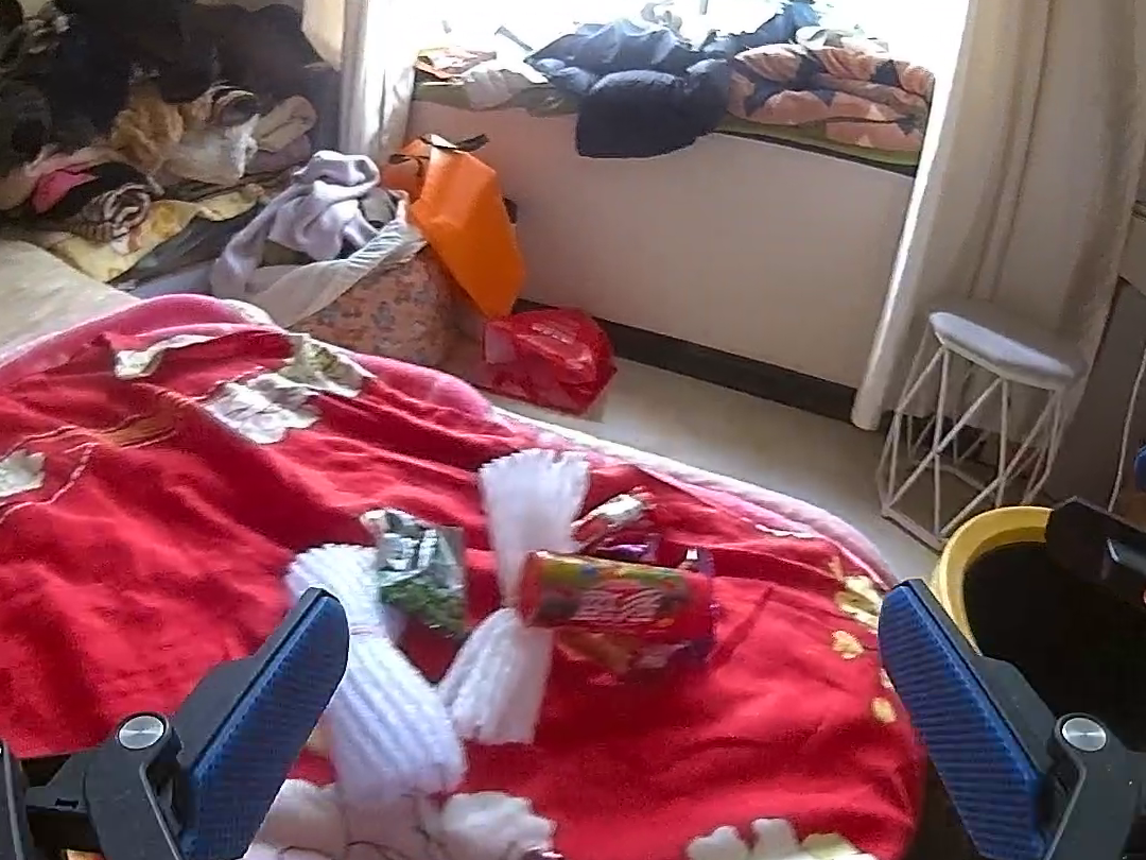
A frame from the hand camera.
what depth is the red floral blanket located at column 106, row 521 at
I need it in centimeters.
33.0
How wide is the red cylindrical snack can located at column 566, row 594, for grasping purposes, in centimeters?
3.3
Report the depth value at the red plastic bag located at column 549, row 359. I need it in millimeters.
1561
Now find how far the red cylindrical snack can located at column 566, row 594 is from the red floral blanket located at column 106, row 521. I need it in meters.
0.312
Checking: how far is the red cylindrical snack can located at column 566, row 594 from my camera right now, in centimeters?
27.5
